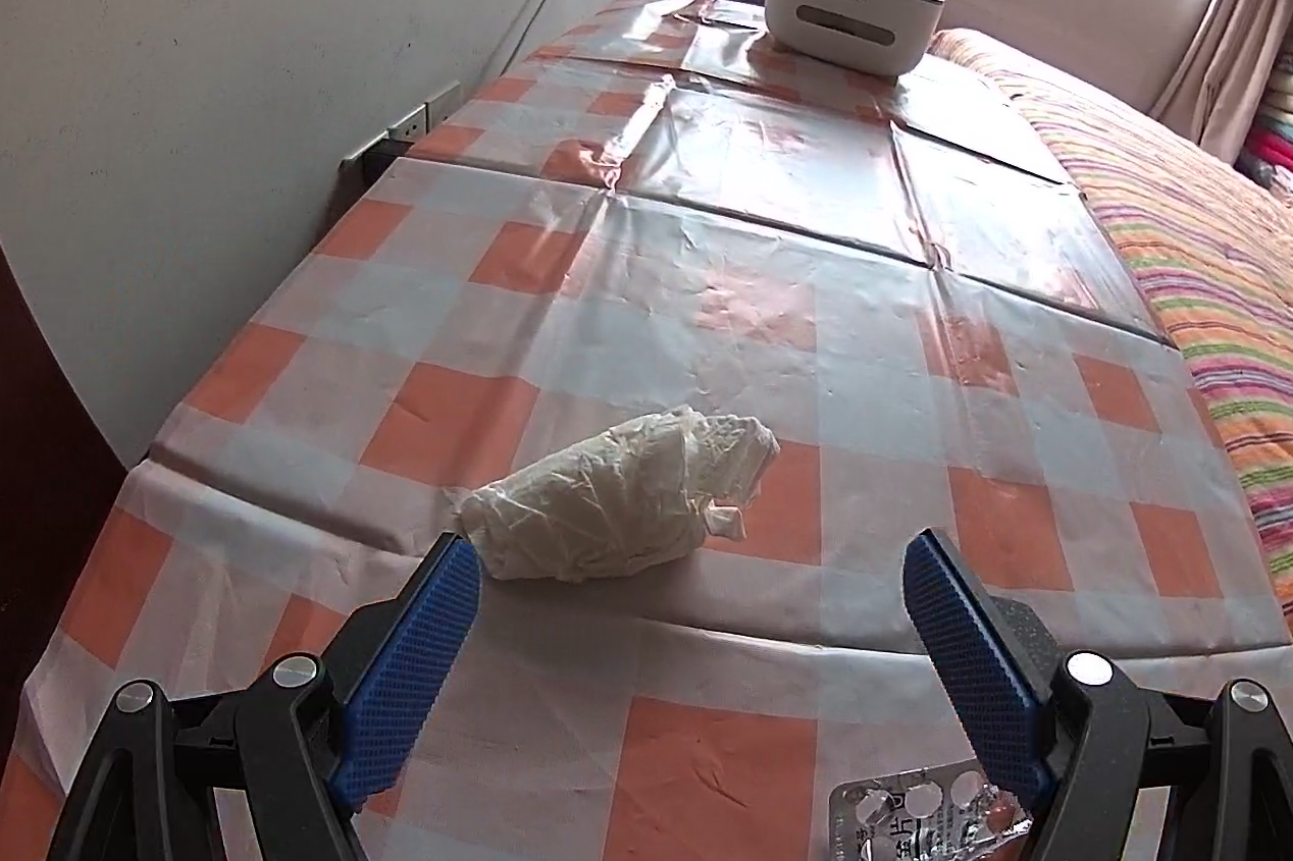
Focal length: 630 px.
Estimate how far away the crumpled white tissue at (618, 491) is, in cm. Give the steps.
True size ≈ 4.5 cm
Opposite edges: (599, 433), (645, 569)
Apparent size = sqrt((645 - 599)^2 + (569 - 433)^2) = 144 px
Distance = focal length * true size / apparent size = 630 * 4.5 / 144 = 19.7 cm
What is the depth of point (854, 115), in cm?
53.6
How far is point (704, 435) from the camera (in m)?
0.19
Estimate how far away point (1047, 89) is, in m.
0.92
